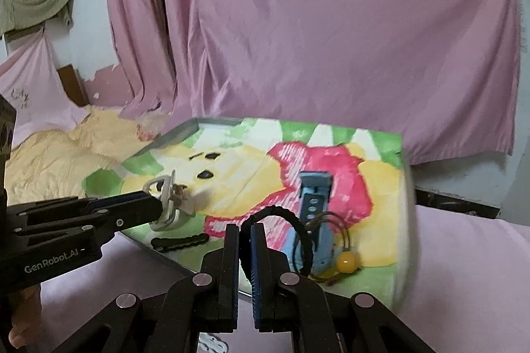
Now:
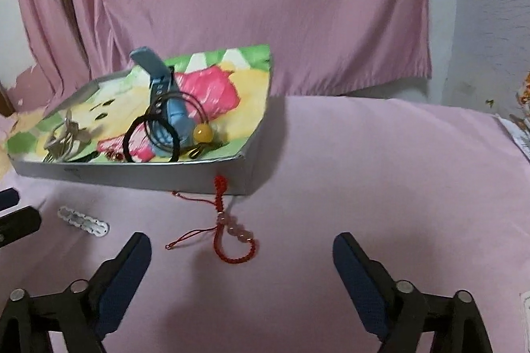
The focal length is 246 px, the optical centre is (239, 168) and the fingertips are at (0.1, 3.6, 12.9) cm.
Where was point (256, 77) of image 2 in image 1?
[386, 174]
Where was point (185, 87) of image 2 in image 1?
[309, 166]
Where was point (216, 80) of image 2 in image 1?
[345, 167]
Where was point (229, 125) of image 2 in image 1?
[363, 242]
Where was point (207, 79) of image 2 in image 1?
[334, 163]
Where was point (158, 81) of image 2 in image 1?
[311, 192]
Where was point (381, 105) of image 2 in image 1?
[496, 235]
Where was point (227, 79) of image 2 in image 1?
[356, 169]
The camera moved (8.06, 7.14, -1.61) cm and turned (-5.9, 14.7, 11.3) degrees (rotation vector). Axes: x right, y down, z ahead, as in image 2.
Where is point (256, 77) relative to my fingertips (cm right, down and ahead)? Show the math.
In image 1: (386, 174)
Lens distortion: too large to triangulate
Depth ≈ 31.0 cm
Right of the camera ≈ 2.1 cm
Down from the camera ≈ -12.0 cm
From the fingertips = (right, down, depth) − fingertips = (2.1, -12.0, 31.0) − (0.1, 3.6, 12.9) = (2.0, -15.6, 18.1) cm
Between the fingers? no
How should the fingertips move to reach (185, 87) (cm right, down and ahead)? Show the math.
In image 1: (309, 166)
Lens distortion: too large to triangulate
Depth ≈ 33.4 cm
Right of the camera ≈ -7.9 cm
Down from the camera ≈ -11.7 cm
From the fingertips = (right, down, depth) − fingertips = (-7.9, -11.7, 33.4) − (0.1, 3.6, 12.9) = (-8.0, -15.3, 20.5) cm
Between the fingers? no
